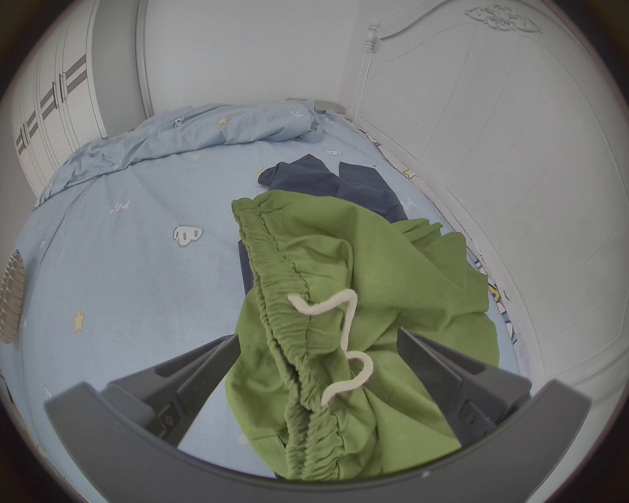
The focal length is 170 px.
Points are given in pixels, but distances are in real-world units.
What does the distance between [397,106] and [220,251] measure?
70.9 centimetres

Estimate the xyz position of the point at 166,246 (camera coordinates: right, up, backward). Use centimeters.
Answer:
(-21.2, 0.7, -19.8)

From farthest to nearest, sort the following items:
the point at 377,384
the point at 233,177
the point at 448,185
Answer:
the point at 448,185, the point at 233,177, the point at 377,384

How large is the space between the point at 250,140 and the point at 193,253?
0.383 m

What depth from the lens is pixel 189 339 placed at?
14.1cm

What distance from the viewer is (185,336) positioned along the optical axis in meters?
0.142

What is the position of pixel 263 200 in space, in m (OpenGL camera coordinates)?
(-0.059, 0.061, -0.192)

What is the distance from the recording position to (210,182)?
290 millimetres

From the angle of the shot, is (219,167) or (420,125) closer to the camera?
(219,167)

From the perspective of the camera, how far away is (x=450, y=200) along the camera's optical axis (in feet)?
1.145

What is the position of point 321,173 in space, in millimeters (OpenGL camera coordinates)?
(13, 138, -284)

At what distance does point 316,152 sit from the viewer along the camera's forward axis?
1.375ft

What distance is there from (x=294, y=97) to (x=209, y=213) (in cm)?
136.9

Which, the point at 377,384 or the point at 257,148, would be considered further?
the point at 257,148

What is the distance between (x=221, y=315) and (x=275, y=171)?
246mm

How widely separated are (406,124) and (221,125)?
576 millimetres

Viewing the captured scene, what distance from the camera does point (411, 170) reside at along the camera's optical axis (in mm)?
464

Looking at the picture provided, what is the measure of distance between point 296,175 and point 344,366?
0.905ft

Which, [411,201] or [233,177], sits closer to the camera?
[233,177]

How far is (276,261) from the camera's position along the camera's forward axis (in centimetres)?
13.2

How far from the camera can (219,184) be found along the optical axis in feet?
0.946

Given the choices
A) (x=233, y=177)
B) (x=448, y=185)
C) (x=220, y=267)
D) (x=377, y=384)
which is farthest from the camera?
(x=448, y=185)

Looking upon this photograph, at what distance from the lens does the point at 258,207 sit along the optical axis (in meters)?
0.186
